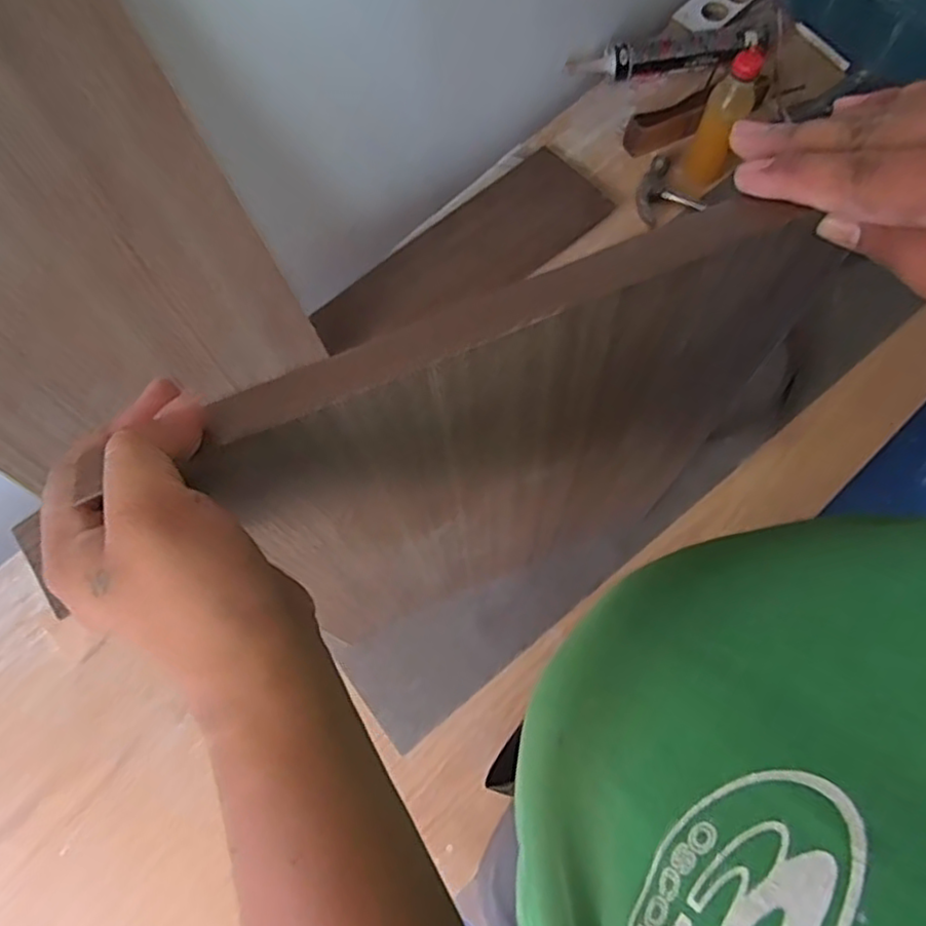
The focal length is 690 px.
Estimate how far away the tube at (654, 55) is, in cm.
96.2
